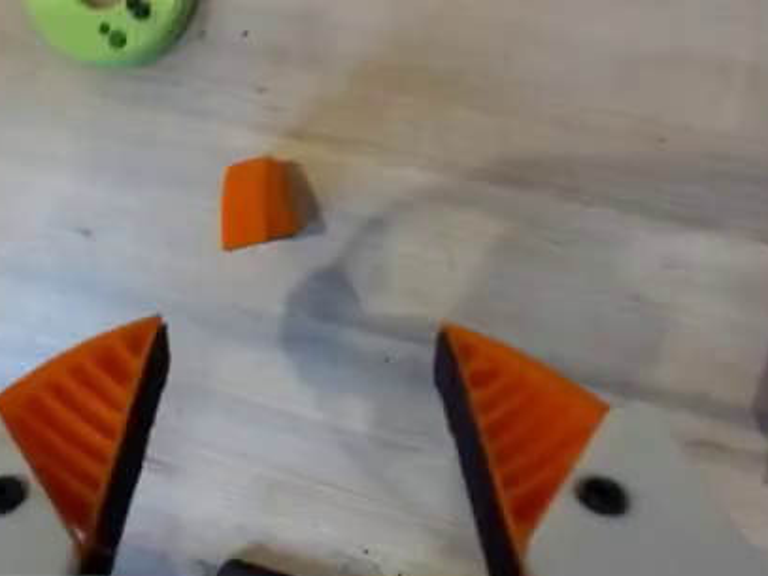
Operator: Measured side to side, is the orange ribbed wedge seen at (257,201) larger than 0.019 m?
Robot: Yes
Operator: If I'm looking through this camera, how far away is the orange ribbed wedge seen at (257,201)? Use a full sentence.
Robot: The camera sees the orange ribbed wedge seen at (257,201) at a depth of 33.4 cm.
